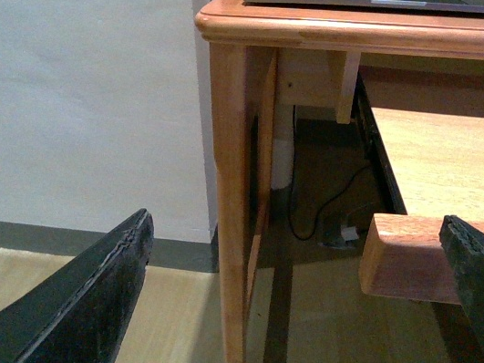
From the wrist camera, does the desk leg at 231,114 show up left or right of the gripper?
To reach the desk leg at 231,114, the hand has to go left.
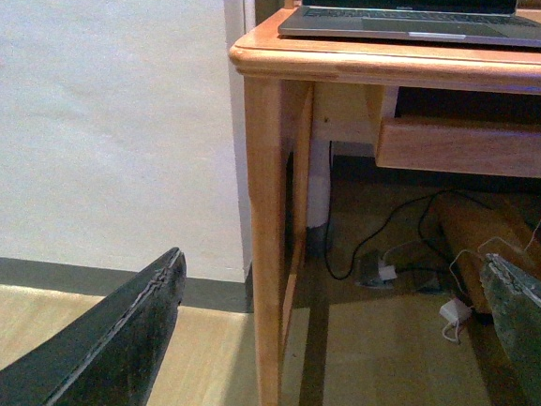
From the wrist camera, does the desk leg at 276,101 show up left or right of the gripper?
To reach the desk leg at 276,101, the hand has to go left.
